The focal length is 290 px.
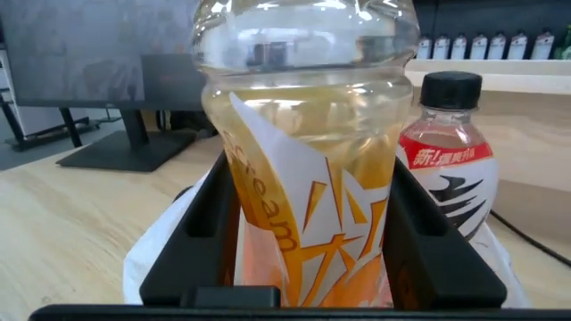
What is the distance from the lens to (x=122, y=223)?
41.3cm

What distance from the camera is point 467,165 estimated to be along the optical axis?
0.160 m

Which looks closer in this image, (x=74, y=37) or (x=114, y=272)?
(x=114, y=272)

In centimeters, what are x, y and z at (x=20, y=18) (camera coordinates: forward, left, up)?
(58.3, 52.7, 28.9)

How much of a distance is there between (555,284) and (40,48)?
0.895 meters

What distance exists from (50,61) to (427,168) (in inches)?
28.97

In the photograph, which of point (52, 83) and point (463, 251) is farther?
point (52, 83)

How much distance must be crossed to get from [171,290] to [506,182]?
0.538m

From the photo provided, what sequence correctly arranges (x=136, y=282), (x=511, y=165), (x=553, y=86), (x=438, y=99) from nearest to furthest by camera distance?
1. (x=438, y=99)
2. (x=136, y=282)
3. (x=553, y=86)
4. (x=511, y=165)

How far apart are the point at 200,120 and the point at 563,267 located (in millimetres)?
692

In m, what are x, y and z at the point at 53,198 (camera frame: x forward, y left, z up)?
(0.488, 0.387, -0.062)

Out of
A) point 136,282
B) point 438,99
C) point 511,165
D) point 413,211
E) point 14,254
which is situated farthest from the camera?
point 511,165

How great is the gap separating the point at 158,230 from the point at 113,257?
176 millimetres

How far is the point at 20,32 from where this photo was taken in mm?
591

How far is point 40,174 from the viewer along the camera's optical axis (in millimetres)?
572

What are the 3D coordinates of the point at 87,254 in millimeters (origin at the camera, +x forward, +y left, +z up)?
(358, 241, -115)

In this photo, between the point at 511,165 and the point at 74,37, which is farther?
the point at 74,37

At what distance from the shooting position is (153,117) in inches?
29.43

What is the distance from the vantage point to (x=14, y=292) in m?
0.308

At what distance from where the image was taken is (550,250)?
32.0cm

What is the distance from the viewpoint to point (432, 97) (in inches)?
6.60

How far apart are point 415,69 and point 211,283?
39.7 cm

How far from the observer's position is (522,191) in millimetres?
427
